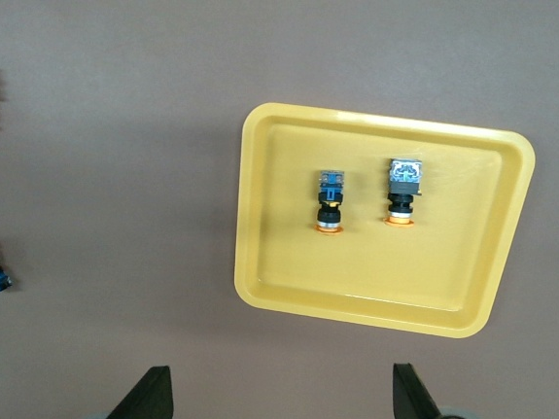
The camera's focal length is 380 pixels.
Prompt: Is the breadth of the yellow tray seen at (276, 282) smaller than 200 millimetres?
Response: nope

